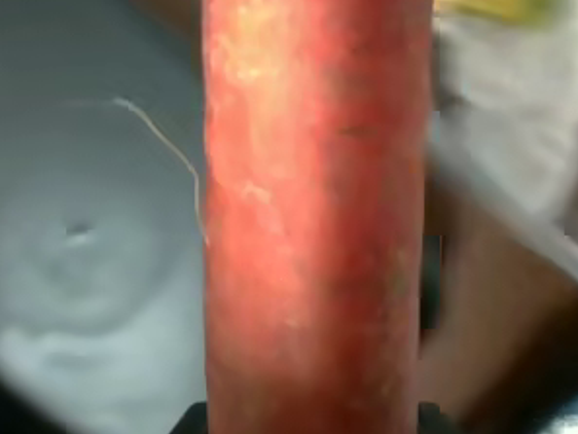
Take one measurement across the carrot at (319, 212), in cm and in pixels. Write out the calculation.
Actual span ~ 2.6 cm
Opposite edges: (205, 212), (423, 212)
Span in pixels = 423 - 205 = 218 px
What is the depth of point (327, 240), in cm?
6.7
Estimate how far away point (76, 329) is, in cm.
27.7
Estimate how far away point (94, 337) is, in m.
0.28
